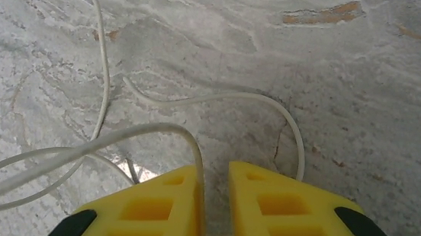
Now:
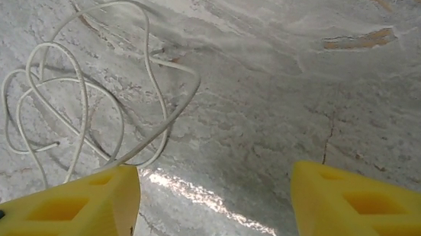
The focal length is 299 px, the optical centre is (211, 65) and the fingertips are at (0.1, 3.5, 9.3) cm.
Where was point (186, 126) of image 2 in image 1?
[122, 110]
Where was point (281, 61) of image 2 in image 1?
[234, 36]
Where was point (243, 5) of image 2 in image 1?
out of view
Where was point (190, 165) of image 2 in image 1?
[124, 156]
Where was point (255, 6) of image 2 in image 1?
out of view
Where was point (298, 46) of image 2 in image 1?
[254, 20]
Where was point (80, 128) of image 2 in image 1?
[1, 111]
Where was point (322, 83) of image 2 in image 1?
[278, 63]
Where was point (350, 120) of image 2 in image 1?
[308, 107]
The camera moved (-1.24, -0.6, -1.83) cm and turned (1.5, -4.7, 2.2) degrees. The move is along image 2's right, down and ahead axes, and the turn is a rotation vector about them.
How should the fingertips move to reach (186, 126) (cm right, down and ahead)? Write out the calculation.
In image 1: (122, 110)
Lens distortion: small
With the camera's turn undone = (122, 110) rotated by (-1.5, 4.7, -2.2) degrees = (150, 120)
Disparity in x = 150 − 186 = -36 px
Pixels from centre = 150 − 211 = -61 px
Depth = (focal length × move right − pixels from centre × move ahead) / disparity = (299 × (-1.24) − (-61) × (-1.83)) / (-36) = (-370.76 − 111.63) / (-36) = -482.39 / (-36) = 13.4 cm
Right of the camera = (x − centre x) × depth / focal length = (186 − 211) × 13.4 / 299 = -1.1 cm
Down from the camera = (y − centre y) × depth / focal length = (126 − 65) × 13.4 / 299 = 2.7 cm
Offset = (right, down, depth) − fingertips = (-1.1, 2.7, 13.4) − (0.1, 3.5, 9.3) = (-1.2, -0.8, 4.1) cm
Between the fingers? no
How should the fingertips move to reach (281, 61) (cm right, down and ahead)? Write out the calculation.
In image 1: (234, 36)
Lens distortion: small
With the camera's turn undone = (234, 36) rotated by (-1.5, 4.7, -2.2) degrees = (258, 42)
Disparity in x = 258 − 281 = -23 px
Pixels from centre = 258 − 211 = 47 px
Depth = (focal length × move right − pixels from centre × move ahead) / disparity = (299 × (-1.24) − 47 × (-1.83)) / (-23) = (-370.76 − (-86.01)) / (-23) = -284.75 / (-23) = 12.4 cm
Right of the camera = (x − centre x) × depth / focal length = (281 − 211) × 12.4 / 299 = 2.9 cm
Down from the camera = (y − centre y) × depth / focal length = (61 − 65) × 12.4 / 299 = -0.2 cm
Offset = (right, down, depth) − fingertips = (2.9, -0.2, 12.4) − (0.1, 3.5, 9.3) = (2.8, -3.7, 3.1) cm
Between the fingers? no
